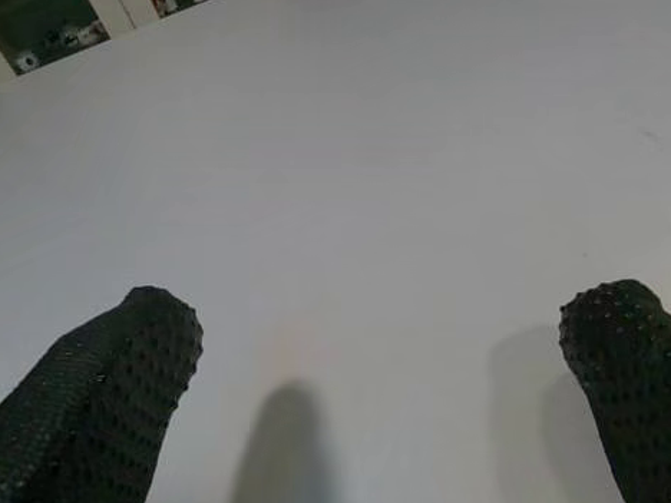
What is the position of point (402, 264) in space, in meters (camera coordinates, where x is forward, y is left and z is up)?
(0.157, -0.018, -0.004)

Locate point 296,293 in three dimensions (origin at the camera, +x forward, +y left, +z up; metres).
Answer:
(0.163, 0.011, -0.012)

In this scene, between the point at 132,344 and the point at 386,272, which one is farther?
the point at 386,272

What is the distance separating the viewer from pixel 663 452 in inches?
2.86

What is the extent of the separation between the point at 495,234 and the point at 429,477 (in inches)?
2.74

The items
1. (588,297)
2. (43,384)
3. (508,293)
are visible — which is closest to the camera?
(43,384)

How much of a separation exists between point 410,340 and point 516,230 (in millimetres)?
43

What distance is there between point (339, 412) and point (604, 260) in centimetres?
7.1

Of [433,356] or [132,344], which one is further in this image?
[433,356]

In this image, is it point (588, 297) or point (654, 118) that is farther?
point (654, 118)

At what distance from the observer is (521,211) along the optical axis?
0.514 feet

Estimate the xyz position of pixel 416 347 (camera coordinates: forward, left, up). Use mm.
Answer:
(133, -19, -22)

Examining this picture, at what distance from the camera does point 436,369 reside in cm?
12.6

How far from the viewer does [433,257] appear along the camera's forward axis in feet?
0.506

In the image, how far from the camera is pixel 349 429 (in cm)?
12.3

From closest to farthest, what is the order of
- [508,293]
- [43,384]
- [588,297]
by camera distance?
[43,384] → [588,297] → [508,293]

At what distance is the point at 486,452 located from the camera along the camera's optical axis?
107 millimetres

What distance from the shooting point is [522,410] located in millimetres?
111

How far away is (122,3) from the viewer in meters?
1.148

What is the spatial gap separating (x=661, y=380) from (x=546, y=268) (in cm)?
6.6

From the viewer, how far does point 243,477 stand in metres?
0.122

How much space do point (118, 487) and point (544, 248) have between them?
111 millimetres
